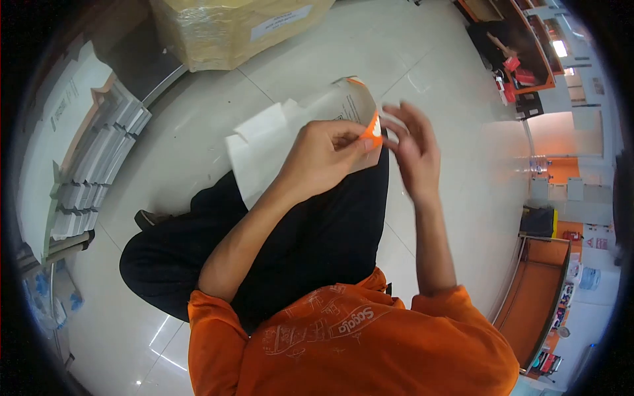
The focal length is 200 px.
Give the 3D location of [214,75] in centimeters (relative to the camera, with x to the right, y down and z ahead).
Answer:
(-29.4, -34.6, 42.5)

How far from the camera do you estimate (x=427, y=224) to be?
282 mm

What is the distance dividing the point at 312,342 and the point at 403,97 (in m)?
1.145

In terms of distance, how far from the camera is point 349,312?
0.911 feet

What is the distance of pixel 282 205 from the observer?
220 mm

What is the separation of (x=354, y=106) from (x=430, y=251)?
0.260 m

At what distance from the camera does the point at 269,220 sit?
228 mm

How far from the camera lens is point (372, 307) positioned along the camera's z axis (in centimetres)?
25.2

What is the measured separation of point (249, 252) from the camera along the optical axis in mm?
254

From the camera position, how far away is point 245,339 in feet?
0.784

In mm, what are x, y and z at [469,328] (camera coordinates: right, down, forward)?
(181, 156, 157)

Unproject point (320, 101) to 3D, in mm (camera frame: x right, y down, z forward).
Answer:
(-1, -164, 308)

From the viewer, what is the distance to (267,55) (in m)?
0.474

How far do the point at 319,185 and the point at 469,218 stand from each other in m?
0.911

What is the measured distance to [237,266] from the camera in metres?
0.248
